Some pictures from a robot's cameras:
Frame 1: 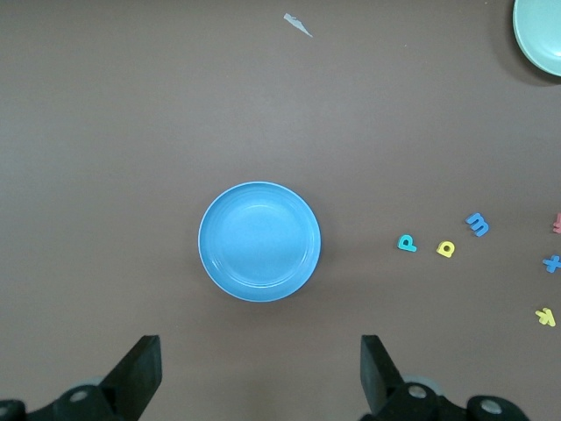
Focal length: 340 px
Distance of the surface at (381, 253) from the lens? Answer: 57.2 centimetres.
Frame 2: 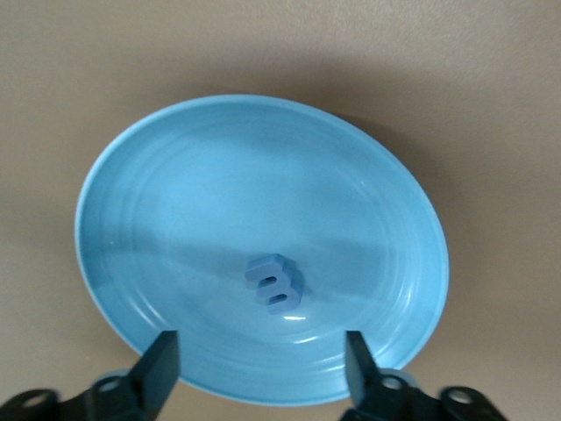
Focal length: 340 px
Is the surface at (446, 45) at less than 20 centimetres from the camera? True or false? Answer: True.
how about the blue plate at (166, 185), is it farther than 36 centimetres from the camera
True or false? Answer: False.
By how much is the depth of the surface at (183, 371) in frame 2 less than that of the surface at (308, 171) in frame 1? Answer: 33.5 centimetres.
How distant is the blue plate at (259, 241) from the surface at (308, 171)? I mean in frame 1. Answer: 14.1 centimetres.
